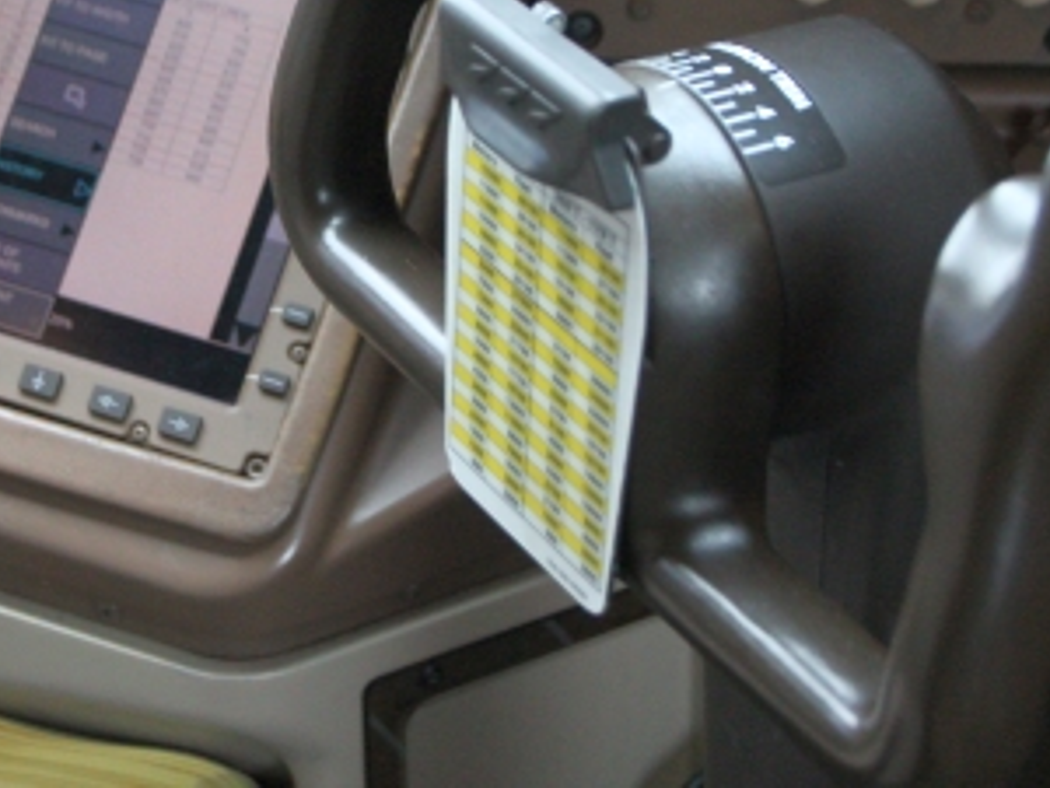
Find the distance between the multifunction display screen located at (x=99, y=78) and the yellow checklist card located at (x=540, y=358). Tell me briefly. Answer: Roughly 14.8 inches in a straight line.
If you measured straight from the point at (x=687, y=103) to the point at (x=845, y=327) with a ruler, what would you get? Tell me briefly. Answer: ~3.0 inches
Would you say the yellow checklist card located at (x=540, y=358) is behind the multifunction display screen located at (x=99, y=78), depth-wise, from the camera's view? Answer: no
Range to the point at (x=292, y=316)? Tell me briefly. Answer: Close to 42.8 inches.
I need to know which of the point at (x=194, y=243) and the point at (x=845, y=327) is farther from the camera. Tell me briefly. Answer: The point at (x=194, y=243), it's more distant.
What depth does the camera see the point at (x=687, y=103) at? Tell me briefly. Answer: The depth is 31.7 inches.
Distance of the point at (x=292, y=316) relative to the point at (x=194, y=243)? Tell me briefly. Answer: Just about 1.9 inches.
